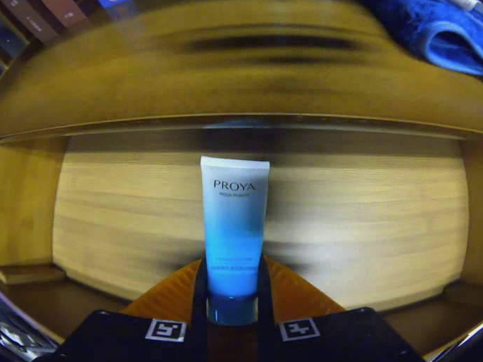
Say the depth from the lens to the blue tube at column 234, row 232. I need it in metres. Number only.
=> 0.104
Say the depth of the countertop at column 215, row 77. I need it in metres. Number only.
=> 0.100
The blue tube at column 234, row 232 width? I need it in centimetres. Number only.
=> 2.9
